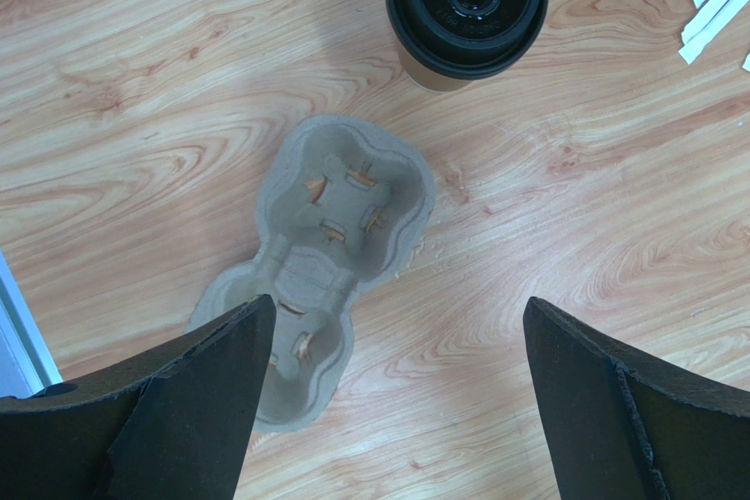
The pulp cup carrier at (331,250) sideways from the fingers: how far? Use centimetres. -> 4.8cm left, approximately.
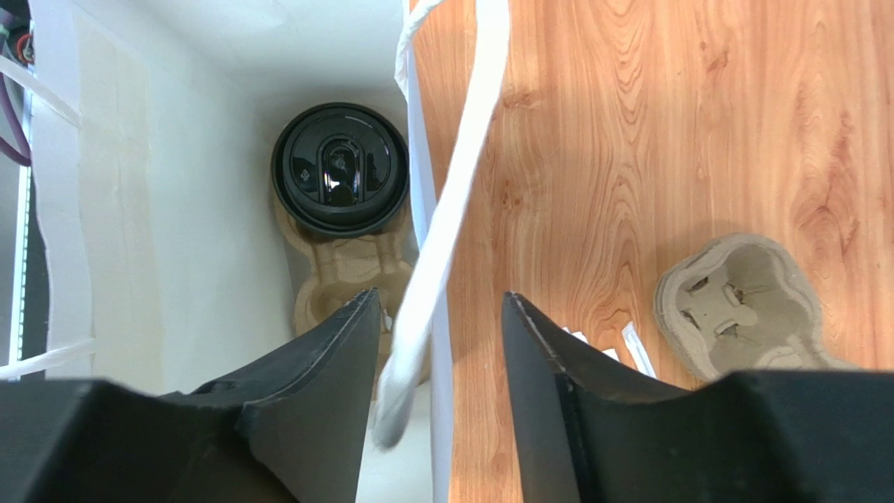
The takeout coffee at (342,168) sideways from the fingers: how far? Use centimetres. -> 6.6cm left, approximately.
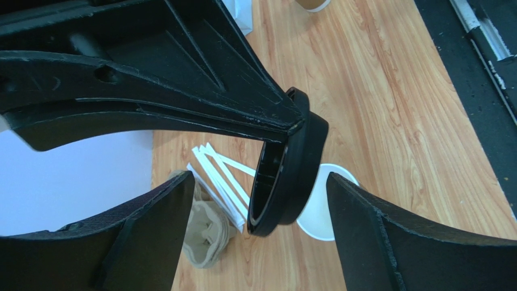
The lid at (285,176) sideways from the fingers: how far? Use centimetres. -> 1.1cm right, approximately.
